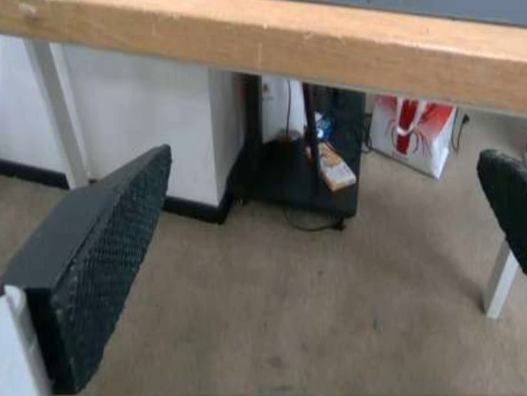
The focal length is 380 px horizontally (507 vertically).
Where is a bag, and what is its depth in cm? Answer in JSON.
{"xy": [409, 129], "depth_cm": 134.5}
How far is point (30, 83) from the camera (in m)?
1.132
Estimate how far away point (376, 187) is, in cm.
133.5
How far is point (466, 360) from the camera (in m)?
0.886
